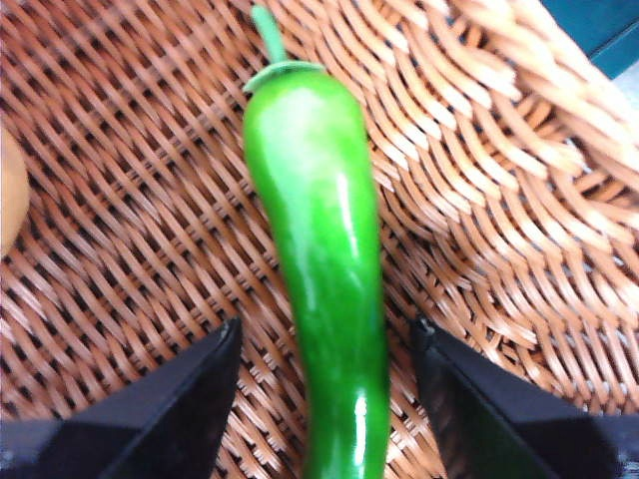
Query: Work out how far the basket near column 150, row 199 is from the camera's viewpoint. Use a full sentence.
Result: Looking through the camera, the basket near column 150, row 199 is about 14.1 cm away.
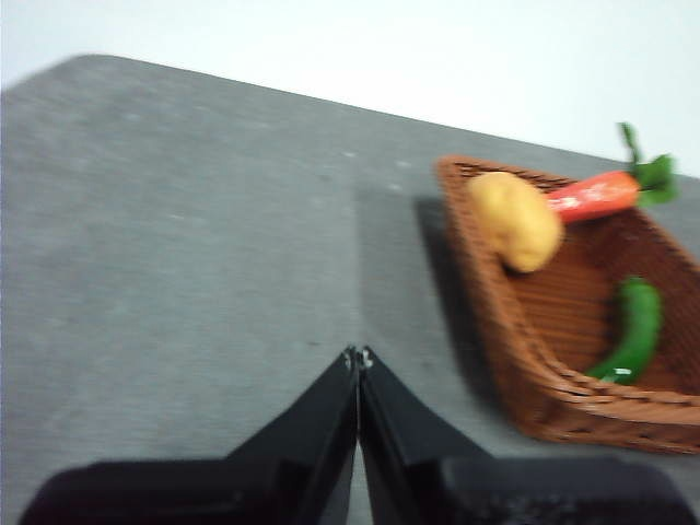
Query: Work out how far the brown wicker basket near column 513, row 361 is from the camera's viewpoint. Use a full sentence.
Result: Looking through the camera, the brown wicker basket near column 513, row 361 is about 24.4 cm away.
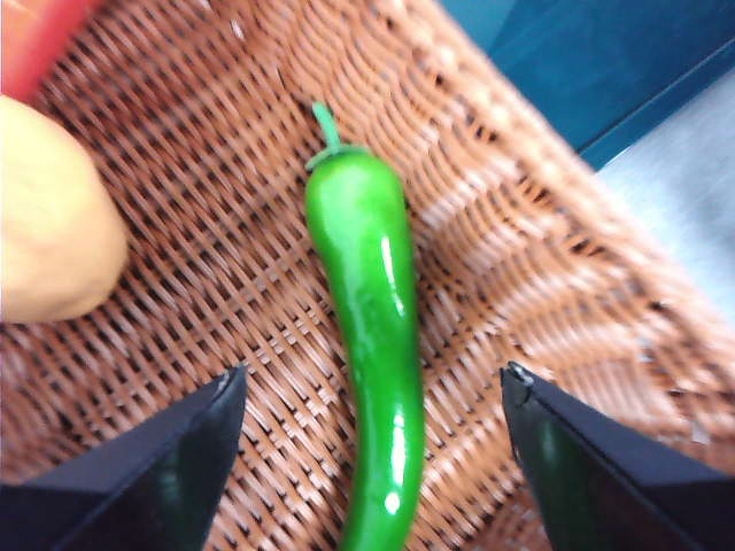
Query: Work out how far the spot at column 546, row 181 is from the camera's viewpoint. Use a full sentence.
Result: Looking through the camera, the spot at column 546, row 181 is about 14.9 cm away.
